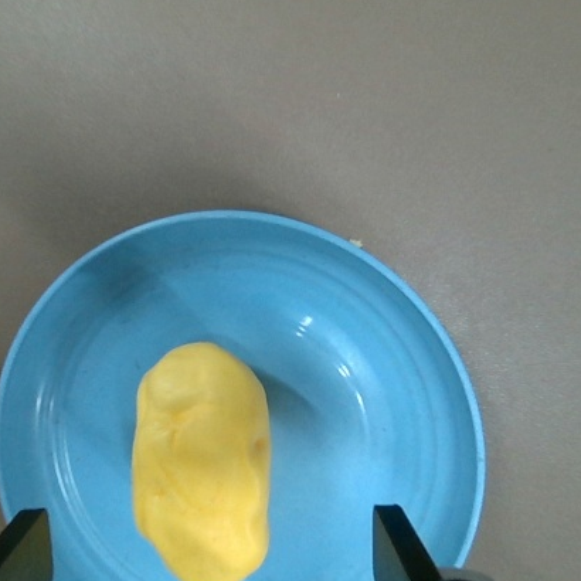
### How far is the plate @ 387,391 in front of your fingers, counting only the gripper's forward direction (cm)? Just the number.
5.7

### Give me the in-plane correction for aiming the gripper at the spot @ 200,466. Answer in cm. Just the number. Use signs: + is right and up.
[-0.5, 0.9]

### Point the gripper at the plate @ 387,391: going by the camera picture, up or down?
up

### How much left-right adjustment before the fingers are lined up with the plate @ 387,391 (cm)? Just the number. Use signs: + is right.
6.7

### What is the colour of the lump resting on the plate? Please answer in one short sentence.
The lump is yellow.

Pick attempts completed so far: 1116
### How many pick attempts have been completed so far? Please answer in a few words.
1116 pick attempts

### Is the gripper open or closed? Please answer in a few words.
The gripper is open.

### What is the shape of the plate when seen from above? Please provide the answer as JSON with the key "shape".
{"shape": "round"}

